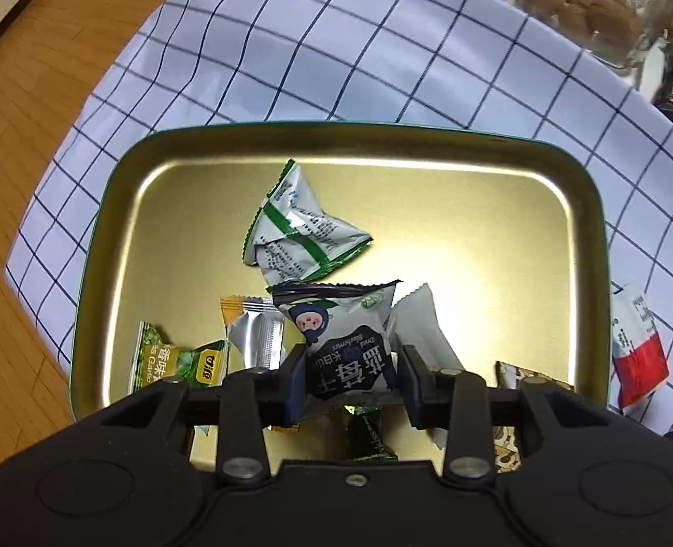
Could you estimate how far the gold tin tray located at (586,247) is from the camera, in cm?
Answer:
~19.6 cm.
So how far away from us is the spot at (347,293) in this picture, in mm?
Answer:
~144 mm.
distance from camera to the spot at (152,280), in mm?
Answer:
~231 mm.
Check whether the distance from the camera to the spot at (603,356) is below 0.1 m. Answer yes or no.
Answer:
No.
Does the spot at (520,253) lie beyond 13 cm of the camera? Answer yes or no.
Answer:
Yes.
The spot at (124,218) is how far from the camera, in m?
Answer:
~0.236 m.
